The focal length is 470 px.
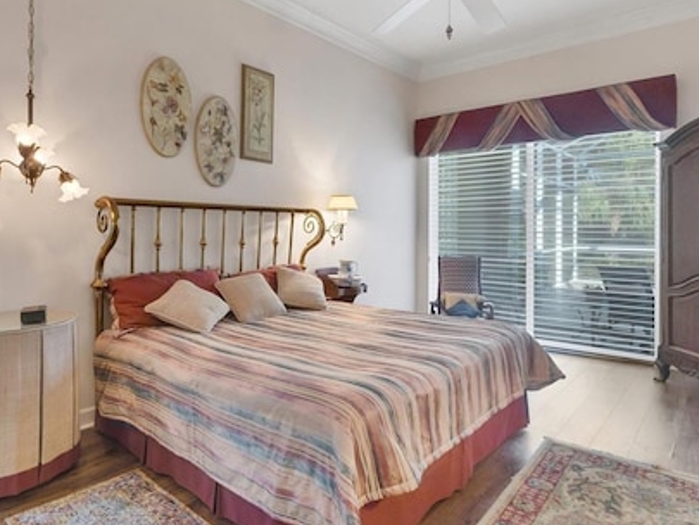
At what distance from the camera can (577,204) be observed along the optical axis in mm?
4706

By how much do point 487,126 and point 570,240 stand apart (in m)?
1.40

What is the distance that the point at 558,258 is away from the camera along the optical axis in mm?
4858

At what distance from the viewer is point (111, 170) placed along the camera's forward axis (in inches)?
110

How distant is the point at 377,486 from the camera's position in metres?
1.70

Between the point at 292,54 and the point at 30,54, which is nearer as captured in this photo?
the point at 30,54

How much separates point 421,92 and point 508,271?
2.28m

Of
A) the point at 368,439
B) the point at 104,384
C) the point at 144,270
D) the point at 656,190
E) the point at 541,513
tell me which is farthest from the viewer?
the point at 656,190

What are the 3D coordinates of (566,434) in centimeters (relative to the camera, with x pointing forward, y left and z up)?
(297, -127, -100)

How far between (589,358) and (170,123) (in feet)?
13.9

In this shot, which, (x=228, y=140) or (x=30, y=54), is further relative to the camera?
(x=228, y=140)

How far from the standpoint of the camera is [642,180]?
4357 millimetres

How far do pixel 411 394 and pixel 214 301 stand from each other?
55.4 inches

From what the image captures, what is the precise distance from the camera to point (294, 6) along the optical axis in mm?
3816

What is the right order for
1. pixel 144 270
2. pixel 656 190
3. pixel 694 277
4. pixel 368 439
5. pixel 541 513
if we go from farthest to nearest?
pixel 656 190, pixel 694 277, pixel 144 270, pixel 541 513, pixel 368 439

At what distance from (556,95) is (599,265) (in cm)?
165

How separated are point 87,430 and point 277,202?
210cm

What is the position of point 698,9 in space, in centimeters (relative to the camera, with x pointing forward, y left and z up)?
(383, -282, 206)

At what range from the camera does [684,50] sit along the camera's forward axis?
13.0ft

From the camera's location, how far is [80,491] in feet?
7.05

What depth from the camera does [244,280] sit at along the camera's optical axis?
3.15 meters

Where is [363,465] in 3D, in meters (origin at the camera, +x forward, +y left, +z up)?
(1.65, -0.04, -0.67)

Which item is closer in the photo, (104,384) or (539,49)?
(104,384)
